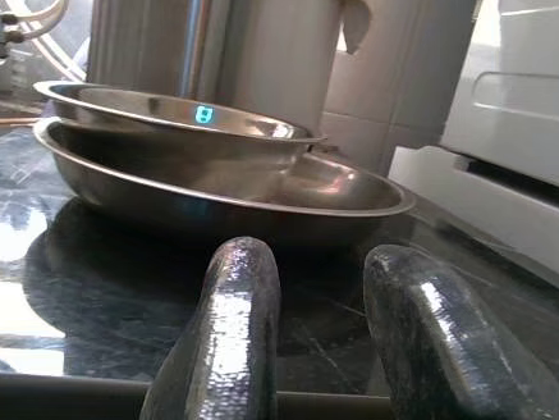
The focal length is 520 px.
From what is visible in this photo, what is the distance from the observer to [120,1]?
382 millimetres

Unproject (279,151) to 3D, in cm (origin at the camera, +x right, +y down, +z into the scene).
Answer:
(0.0, -2.8, 24.4)

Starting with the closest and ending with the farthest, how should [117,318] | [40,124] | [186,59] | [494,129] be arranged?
[117,318]
[40,124]
[186,59]
[494,129]

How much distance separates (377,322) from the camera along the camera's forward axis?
9.7 centimetres

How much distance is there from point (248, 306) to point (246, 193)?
0.181 metres

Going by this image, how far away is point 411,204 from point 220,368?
0.699 ft

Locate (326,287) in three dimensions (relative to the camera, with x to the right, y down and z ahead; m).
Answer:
(0.020, 0.033, 0.220)

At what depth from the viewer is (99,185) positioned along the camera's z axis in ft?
0.676

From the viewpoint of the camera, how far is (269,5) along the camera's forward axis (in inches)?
19.41

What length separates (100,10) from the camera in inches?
15.42

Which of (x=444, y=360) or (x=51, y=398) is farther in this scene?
(x=51, y=398)

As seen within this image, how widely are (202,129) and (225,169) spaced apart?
25mm

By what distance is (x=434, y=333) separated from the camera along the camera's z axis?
69mm

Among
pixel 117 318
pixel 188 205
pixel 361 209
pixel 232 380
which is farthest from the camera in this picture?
pixel 361 209

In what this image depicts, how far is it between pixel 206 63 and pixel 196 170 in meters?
0.189

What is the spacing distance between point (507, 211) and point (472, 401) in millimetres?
402

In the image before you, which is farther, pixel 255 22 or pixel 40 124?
pixel 255 22

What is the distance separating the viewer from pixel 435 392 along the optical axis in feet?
0.216

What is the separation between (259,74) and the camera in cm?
50.8

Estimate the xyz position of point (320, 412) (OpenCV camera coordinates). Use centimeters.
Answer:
(1.2, 5.8, 14.4)

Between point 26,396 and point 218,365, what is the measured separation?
0.296 ft

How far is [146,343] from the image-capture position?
0.151 meters

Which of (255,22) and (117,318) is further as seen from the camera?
(255,22)
